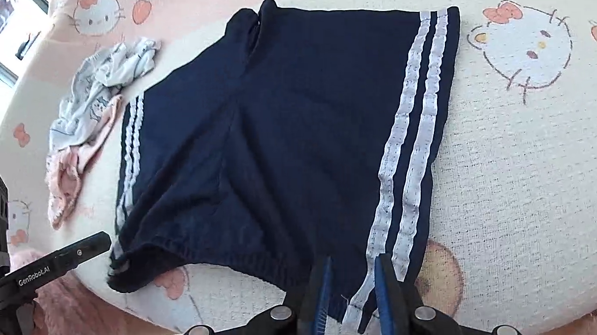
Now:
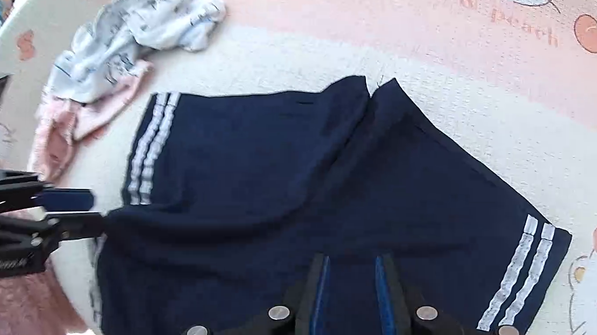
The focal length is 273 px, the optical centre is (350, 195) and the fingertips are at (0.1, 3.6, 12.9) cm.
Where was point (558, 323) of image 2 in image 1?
[482, 75]
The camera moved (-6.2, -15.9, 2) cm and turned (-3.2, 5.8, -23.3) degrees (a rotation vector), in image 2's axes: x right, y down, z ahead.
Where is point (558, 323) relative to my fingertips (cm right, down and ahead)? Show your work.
Same point in image 1: (482, 75)
Lens distortion: too large to triangulate
Depth: about 15.9 cm
Right of the camera: about 17.6 cm
Down from the camera: about 10.8 cm
Offset = (right, down, depth) - fingertips = (17.6, 10.8, 15.9) - (0.1, 3.6, 12.9) = (17.5, 7.2, 3.0) cm
Would the fingertips close on that exact spot? no
